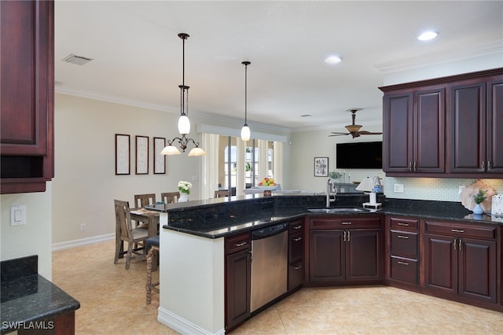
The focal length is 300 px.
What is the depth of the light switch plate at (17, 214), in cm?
161.5
